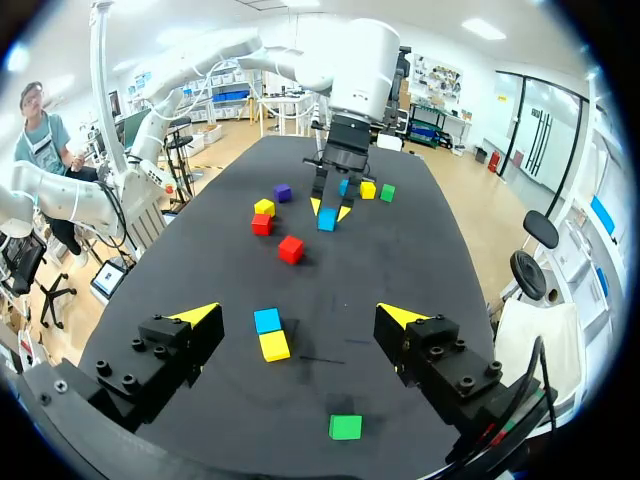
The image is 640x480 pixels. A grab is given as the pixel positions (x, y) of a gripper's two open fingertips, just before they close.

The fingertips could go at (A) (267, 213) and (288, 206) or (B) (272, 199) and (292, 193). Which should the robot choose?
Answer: B

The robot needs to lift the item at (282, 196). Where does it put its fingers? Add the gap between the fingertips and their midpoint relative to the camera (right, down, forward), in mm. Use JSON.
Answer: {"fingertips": [[272, 199], [292, 193]], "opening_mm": 51, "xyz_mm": [-55, -84, 481]}

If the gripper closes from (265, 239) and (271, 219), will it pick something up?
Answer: Yes

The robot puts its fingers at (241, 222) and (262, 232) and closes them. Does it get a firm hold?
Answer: No

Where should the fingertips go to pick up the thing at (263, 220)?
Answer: [[250, 227], [276, 229]]

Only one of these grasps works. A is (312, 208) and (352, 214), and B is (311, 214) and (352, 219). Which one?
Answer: B

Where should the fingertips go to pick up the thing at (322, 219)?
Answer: [[314, 215], [348, 222]]

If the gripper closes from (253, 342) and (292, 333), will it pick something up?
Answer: Yes

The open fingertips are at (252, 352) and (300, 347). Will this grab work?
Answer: Yes

